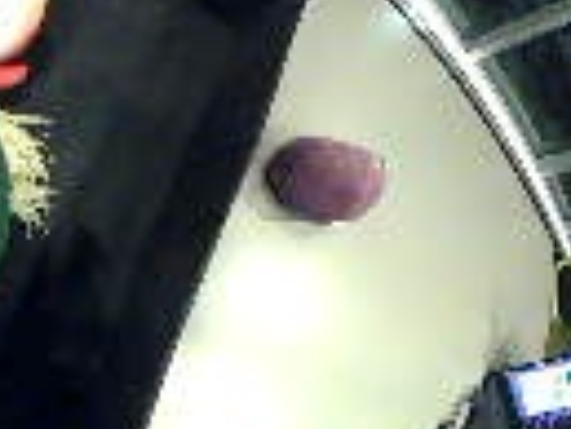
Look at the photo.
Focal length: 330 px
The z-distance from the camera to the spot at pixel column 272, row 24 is 10.1 in.
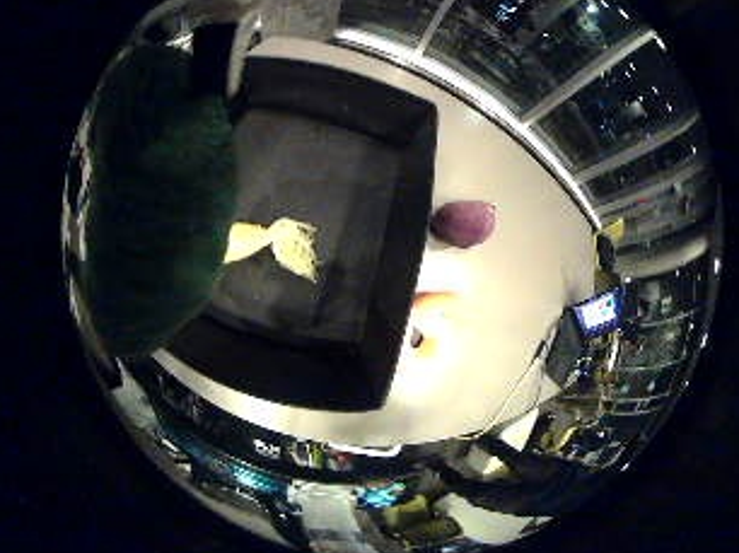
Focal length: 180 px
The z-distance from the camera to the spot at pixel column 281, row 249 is 9.8 in.
